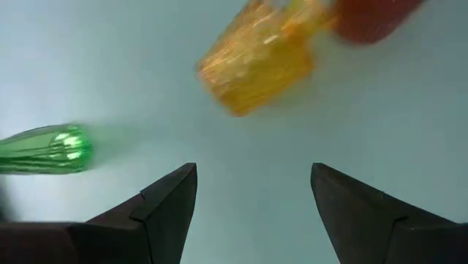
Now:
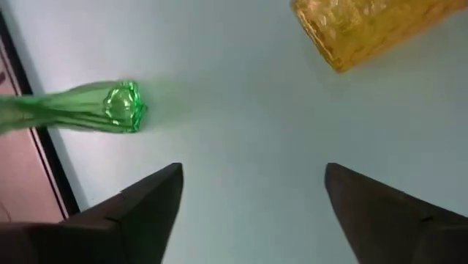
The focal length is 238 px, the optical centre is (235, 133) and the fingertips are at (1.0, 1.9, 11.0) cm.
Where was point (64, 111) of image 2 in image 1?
[4, 158]
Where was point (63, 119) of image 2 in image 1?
[1, 165]
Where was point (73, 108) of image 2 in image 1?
[14, 154]
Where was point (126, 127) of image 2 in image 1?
[72, 167]
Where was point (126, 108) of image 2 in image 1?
[73, 150]
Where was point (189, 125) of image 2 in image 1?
[132, 161]
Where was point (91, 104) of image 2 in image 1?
[34, 149]
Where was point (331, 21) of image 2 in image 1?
[222, 82]
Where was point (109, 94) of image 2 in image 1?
[54, 138]
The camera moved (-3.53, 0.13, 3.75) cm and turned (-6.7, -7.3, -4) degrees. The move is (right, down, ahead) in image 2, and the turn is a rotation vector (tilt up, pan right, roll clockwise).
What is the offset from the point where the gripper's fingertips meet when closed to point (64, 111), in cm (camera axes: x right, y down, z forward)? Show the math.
Match in image 1: (4, 158)
Lens distortion: small
Without the rotation = (4, 158) rotated by (6.7, 7.3, 4) degrees = (57, 115)
Parallax in x = 57 - 64 = -7 px, too small to triangulate
Depth: about 20.7 cm
Right of the camera: about -15.1 cm
Down from the camera: about -1.9 cm
Offset = (right, down, depth) - fingertips = (-15.1, -1.9, 20.7) - (1.0, 1.9, 11.0) = (-16.1, -3.8, 9.7) cm
Would closing now pinch that exact spot? no
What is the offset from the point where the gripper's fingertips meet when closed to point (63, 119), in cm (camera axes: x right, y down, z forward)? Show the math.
Match in image 1: (1, 165)
Lens distortion: small
Without the rotation = (1, 165) rotated by (6.7, 7.3, 4) degrees = (55, 122)
Parallax in x = 55 - 63 = -8 px, too small to triangulate
Depth: about 20.7 cm
Right of the camera: about -15.2 cm
Down from the camera: about -1.3 cm
Offset = (right, down, depth) - fingertips = (-15.2, -1.3, 20.7) - (1.0, 1.9, 11.0) = (-16.2, -3.2, 9.7) cm
Would closing now pinch that exact spot? no
